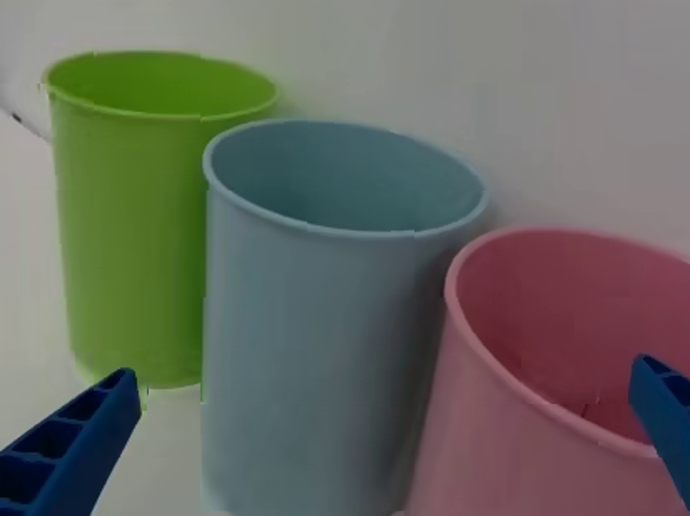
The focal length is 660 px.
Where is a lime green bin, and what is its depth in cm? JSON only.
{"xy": [127, 151], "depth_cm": 41.4}
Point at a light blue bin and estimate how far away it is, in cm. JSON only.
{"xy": [324, 308], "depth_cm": 32.8}
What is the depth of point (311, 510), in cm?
39.4
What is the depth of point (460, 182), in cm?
41.1
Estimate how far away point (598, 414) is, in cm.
37.0
